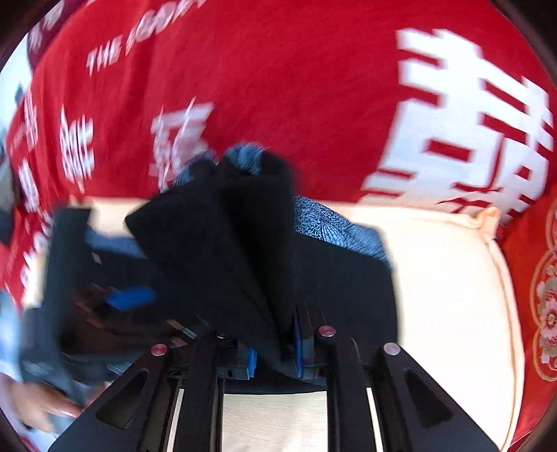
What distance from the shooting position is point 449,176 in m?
0.218

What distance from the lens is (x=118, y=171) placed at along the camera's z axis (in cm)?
33.8

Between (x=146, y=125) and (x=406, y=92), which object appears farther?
(x=146, y=125)

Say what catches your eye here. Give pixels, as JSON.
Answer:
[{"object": "red embroidered cushion", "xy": [535, 296]}, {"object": "pants", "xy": [222, 244]}]

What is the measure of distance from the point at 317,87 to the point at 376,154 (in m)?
0.110

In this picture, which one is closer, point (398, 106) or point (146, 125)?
point (398, 106)

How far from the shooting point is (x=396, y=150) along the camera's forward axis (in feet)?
0.721

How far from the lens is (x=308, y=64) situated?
172 mm

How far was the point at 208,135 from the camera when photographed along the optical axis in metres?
0.253

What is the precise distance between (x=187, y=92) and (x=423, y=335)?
430 mm

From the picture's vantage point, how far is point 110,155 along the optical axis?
312 millimetres

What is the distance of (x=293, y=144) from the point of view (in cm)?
24.4

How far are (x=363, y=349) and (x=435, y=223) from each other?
1.062ft

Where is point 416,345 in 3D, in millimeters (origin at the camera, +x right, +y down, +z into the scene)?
(171, 131, 188)

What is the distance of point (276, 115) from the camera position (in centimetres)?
22.1

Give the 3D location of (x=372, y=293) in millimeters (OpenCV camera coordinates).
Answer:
(109, 63, 212)

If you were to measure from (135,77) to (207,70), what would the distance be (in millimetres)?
150
